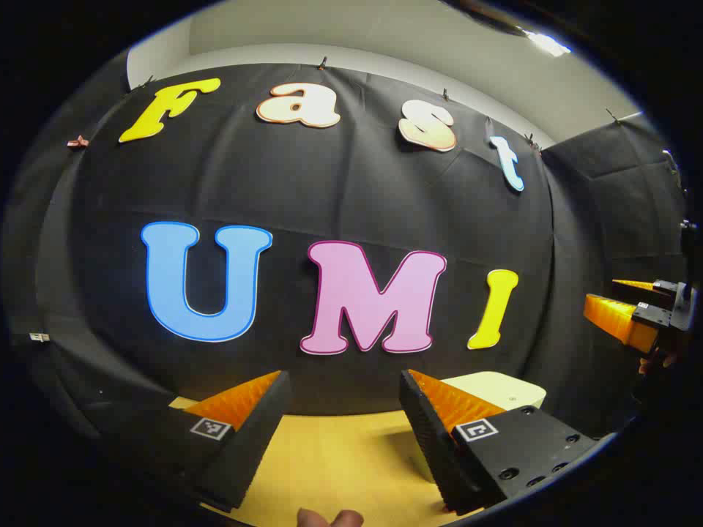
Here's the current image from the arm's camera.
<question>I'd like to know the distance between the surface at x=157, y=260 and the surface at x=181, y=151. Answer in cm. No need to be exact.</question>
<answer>33 cm</answer>
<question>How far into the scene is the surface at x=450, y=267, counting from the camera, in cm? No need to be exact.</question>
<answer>58 cm</answer>
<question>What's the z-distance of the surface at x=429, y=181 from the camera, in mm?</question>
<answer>556 mm</answer>
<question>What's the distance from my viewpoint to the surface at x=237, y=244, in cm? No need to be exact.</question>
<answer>46 cm</answer>
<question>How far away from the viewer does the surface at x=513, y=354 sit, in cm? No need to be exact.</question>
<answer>64 cm</answer>
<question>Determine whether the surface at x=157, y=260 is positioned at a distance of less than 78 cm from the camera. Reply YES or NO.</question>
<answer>YES</answer>
